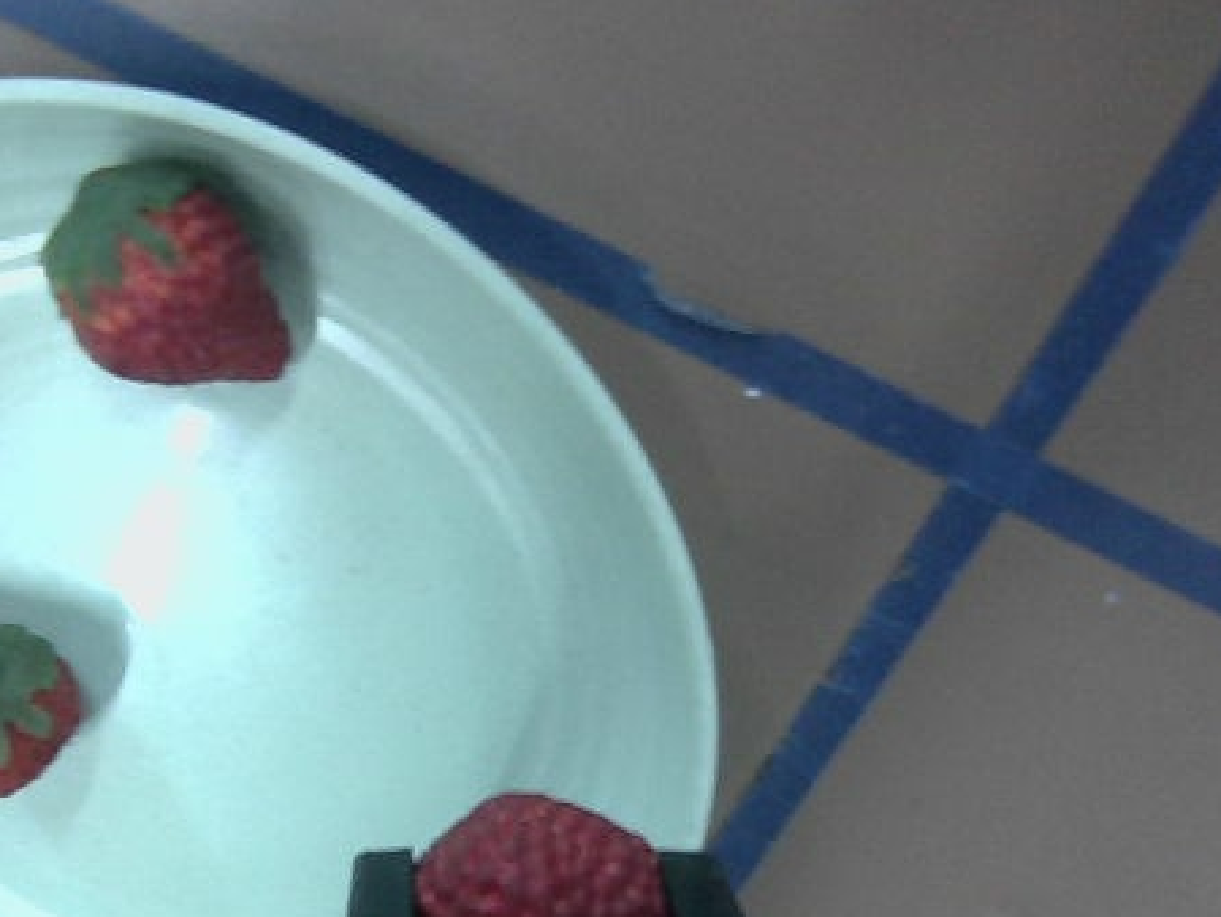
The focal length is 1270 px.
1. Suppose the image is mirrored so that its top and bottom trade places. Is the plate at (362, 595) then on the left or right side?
left
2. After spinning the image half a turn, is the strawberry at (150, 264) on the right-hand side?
yes
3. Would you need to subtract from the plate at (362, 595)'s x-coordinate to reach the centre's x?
no
